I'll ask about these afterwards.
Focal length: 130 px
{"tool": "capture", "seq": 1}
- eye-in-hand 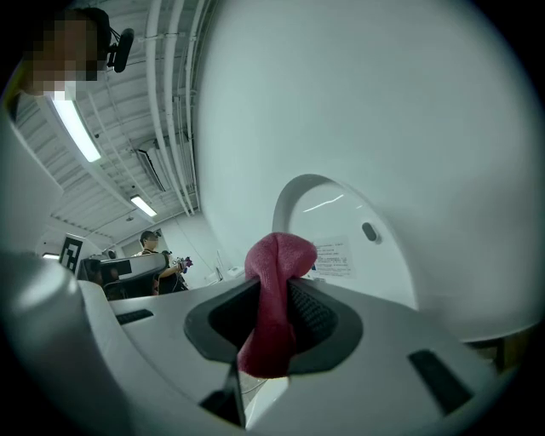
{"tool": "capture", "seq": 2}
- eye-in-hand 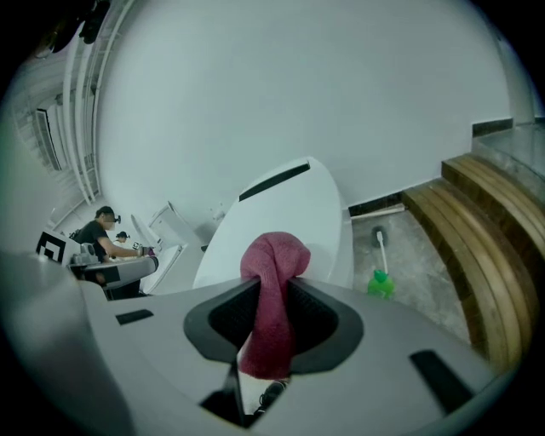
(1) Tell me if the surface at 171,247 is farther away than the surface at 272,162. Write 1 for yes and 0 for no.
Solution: 1
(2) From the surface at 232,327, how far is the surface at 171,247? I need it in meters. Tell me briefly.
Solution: Around 1.261 m.
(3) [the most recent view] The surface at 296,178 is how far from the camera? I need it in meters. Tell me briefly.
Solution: Estimated at 0.371 m.
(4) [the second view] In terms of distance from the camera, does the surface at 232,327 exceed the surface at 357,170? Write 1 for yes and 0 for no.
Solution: 0
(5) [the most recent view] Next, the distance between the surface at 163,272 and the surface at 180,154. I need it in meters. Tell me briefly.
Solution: Straight line: 0.859 m.
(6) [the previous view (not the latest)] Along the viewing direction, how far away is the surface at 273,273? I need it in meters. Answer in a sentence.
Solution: That's 0.100 m.
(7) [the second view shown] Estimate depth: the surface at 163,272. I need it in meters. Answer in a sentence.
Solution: The surface at 163,272 sits about 0.665 m away.
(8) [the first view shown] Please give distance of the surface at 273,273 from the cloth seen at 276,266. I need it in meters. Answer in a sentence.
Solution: That's roughly 0.007 m.
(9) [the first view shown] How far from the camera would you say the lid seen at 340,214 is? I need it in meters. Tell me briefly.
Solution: About 0.271 m from the camera.
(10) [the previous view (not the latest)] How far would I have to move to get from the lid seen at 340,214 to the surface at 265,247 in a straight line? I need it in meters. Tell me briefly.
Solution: Best guess: 0.227 m.
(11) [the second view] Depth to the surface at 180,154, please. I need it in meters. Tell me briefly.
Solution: Maybe 0.782 m.
